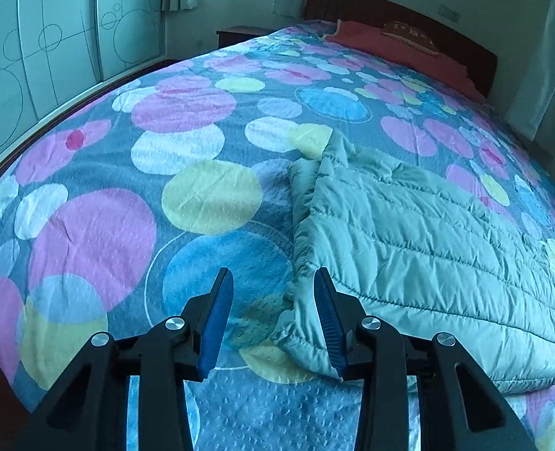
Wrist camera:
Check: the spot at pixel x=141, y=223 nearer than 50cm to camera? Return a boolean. True
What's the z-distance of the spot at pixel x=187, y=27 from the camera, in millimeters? 1676mm.
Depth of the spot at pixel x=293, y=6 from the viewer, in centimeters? 123.2cm.
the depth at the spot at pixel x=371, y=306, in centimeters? 16.8cm.
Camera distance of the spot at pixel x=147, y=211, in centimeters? 22.9cm.
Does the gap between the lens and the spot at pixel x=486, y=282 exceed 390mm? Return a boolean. False
